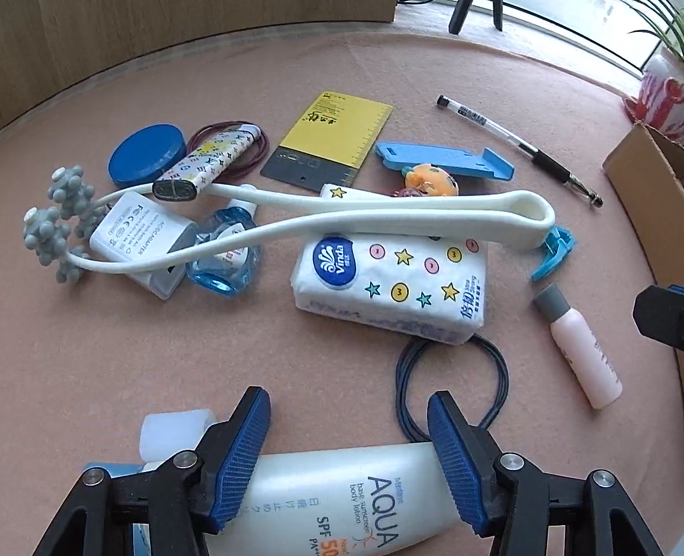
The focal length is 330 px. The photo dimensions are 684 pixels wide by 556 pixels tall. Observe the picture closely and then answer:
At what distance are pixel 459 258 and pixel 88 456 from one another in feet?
0.607

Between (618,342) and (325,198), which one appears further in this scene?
(618,342)

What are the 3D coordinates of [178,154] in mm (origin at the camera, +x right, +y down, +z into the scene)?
(-92, -71, 163)

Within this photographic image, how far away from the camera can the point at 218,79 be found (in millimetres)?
216

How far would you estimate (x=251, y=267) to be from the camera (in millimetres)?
138

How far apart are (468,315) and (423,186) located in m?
0.058

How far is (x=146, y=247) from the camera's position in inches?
4.84

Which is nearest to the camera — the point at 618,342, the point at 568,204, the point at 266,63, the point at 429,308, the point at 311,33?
the point at 429,308

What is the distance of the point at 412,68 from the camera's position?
0.245 meters

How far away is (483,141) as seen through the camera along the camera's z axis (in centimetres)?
20.9

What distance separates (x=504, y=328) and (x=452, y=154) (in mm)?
106

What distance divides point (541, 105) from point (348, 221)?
280 millimetres

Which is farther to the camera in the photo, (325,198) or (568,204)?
(568,204)

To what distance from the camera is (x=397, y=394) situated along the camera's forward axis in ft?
0.418

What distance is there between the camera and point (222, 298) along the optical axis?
140 millimetres

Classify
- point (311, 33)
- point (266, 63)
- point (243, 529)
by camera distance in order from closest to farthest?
point (243, 529)
point (266, 63)
point (311, 33)

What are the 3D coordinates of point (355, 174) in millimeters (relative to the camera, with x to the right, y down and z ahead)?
(7, -57, 176)

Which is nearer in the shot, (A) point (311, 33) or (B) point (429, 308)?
(B) point (429, 308)

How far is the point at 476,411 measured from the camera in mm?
129

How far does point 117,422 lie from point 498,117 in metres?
0.318

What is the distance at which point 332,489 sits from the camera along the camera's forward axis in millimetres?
82

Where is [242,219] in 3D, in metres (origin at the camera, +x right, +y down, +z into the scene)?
(-0.044, -0.026, 0.142)

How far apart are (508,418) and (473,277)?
68mm
